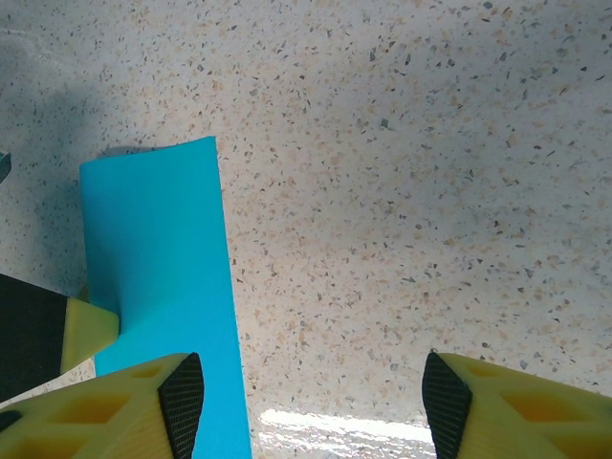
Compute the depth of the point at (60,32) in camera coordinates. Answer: 26.0 cm
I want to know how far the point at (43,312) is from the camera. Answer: 16.8 cm
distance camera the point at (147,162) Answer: 22.3 cm
